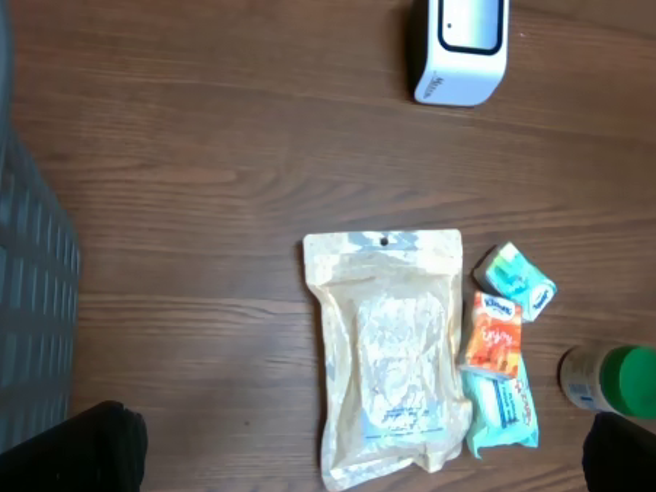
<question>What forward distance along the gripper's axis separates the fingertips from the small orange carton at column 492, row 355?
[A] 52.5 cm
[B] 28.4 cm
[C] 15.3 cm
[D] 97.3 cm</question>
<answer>B</answer>
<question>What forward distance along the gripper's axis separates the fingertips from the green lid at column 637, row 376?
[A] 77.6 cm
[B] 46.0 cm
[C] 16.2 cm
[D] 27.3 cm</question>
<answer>D</answer>
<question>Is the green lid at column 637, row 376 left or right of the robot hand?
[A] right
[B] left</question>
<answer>A</answer>
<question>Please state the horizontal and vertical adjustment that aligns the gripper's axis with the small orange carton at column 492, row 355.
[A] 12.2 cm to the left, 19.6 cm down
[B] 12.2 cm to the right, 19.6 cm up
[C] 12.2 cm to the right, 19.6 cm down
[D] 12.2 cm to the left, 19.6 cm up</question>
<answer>C</answer>
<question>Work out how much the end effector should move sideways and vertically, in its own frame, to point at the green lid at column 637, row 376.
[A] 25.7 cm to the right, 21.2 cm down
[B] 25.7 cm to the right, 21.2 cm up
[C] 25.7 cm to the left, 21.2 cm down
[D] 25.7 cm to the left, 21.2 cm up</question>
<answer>A</answer>
